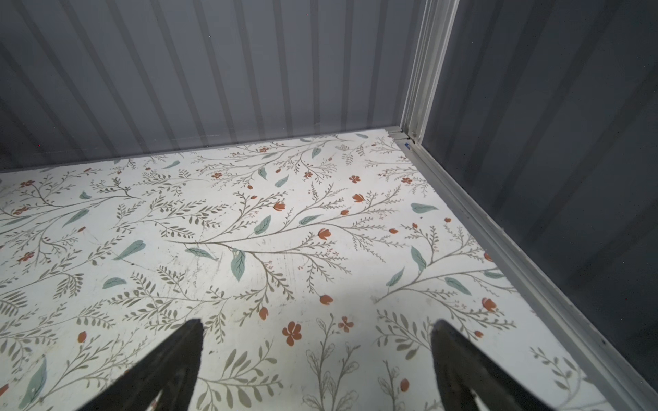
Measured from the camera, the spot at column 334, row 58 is 40.4 centimeters away.
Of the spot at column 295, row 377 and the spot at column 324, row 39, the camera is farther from the spot at column 324, row 39.
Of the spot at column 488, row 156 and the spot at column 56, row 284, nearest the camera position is the spot at column 56, row 284.
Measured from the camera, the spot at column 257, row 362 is 18.0 centimeters away.
